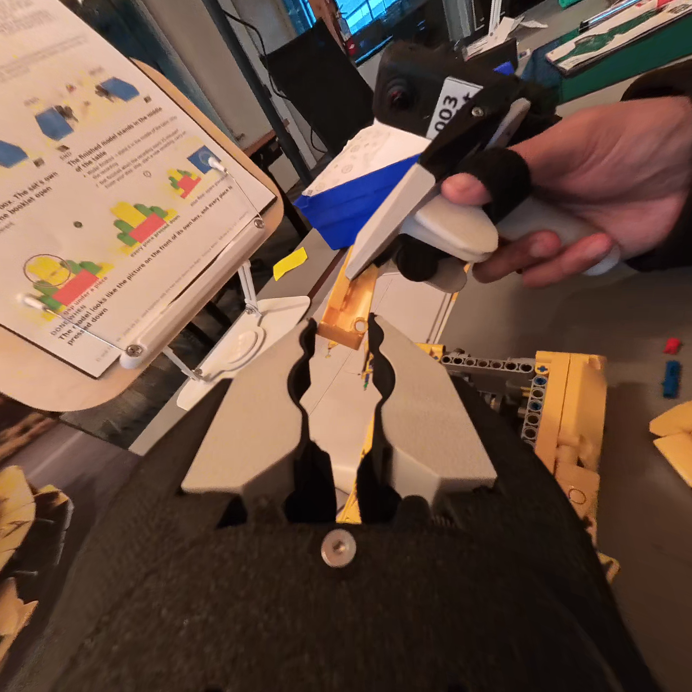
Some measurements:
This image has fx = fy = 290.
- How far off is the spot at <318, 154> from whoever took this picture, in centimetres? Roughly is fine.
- 433 cm, roughly.
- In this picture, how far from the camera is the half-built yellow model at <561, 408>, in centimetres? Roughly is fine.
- The half-built yellow model at <561, 408> sits about 15 cm away.
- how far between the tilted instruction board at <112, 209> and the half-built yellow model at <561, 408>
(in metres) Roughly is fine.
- Straight line: 0.40 m.
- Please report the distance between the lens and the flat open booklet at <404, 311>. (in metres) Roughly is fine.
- Maybe 0.32 m.
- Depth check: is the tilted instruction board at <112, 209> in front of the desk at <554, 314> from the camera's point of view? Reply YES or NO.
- NO.
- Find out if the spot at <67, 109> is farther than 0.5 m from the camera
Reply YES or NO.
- NO.
